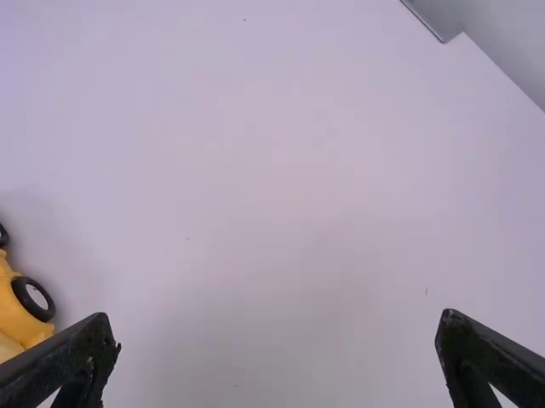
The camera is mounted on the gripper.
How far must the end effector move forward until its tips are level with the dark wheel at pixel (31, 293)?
61 mm
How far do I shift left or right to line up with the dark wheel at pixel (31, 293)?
Left: 124 mm
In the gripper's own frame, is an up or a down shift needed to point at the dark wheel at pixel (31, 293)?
Down
